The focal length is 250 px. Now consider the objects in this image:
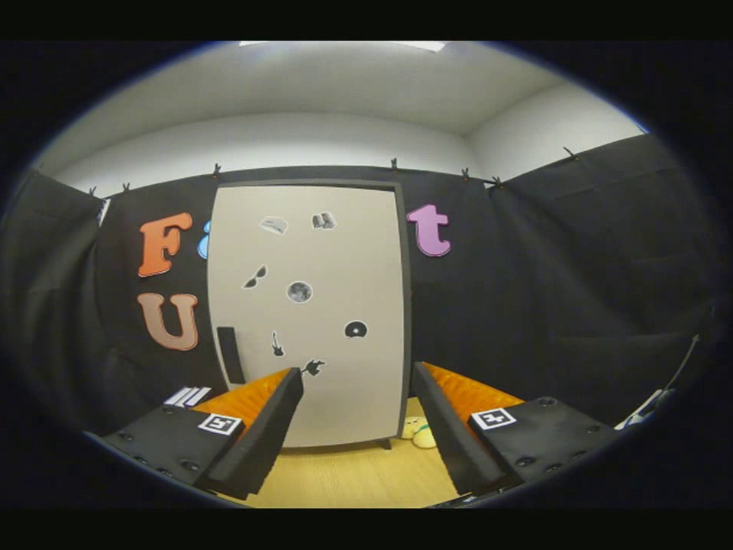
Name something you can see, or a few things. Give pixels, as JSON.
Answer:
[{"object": "small yellow soft toy", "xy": [422, 434]}]

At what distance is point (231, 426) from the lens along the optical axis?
65mm

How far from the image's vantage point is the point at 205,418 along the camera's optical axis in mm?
65

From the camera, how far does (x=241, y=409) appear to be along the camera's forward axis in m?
0.086

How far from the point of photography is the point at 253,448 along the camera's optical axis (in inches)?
2.38

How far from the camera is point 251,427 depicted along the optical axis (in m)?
0.073

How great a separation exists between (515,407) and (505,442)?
25 millimetres

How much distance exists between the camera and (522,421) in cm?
6.3

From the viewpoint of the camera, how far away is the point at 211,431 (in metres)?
0.059

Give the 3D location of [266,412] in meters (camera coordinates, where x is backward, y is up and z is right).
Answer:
(-0.089, -0.069, -0.044)

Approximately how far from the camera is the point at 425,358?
1.127m

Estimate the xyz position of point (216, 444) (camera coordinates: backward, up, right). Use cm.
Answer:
(-5.1, -6.3, -4.8)
